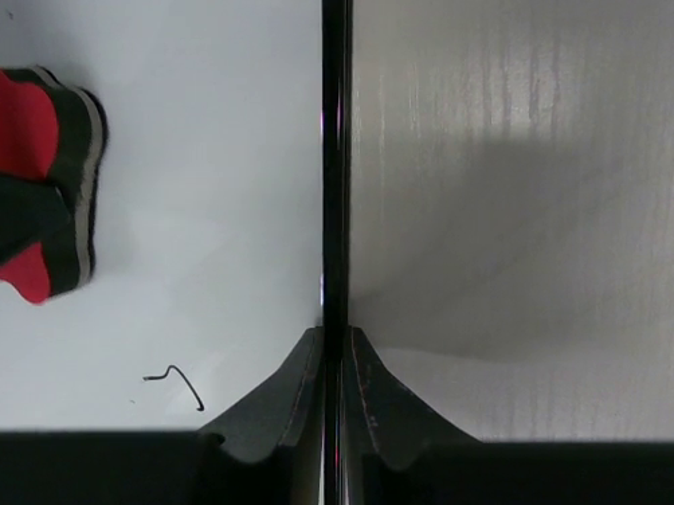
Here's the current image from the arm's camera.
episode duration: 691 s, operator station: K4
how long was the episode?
691 s
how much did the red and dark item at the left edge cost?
can't tell from the photo
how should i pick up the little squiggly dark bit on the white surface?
pinch lightly, it's thin
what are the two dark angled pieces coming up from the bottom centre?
They look like the gripper's own fingers.
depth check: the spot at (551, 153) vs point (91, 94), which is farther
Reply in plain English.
Point (91, 94) is deeper.
